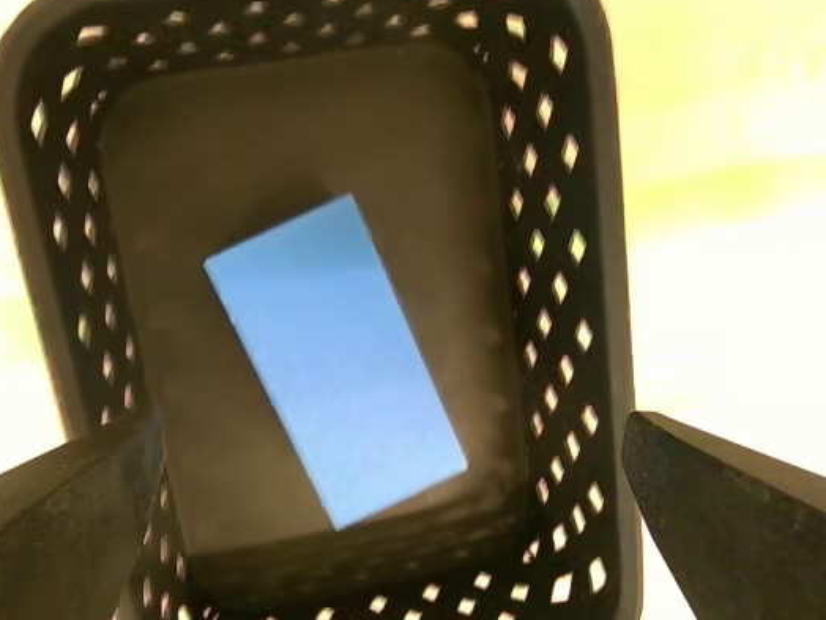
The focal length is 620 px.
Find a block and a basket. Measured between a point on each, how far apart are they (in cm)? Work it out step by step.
Block: pixel (334, 360), depth ~ 15.8 cm
Basket: pixel (591, 346), depth ~ 16.2 cm
Gap in the image plane ~ 6.8 cm
Depth gap = 16.2 - 15.8 = 0.4 cm
Total distance = sqrt(gap in the image plane**2 + depth gap**2) = sqrt(6.8**2 + 0.4**2) = 6.8 cm
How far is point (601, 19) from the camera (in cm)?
13.7
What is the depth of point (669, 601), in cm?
24.3
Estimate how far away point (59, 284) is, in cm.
14.0
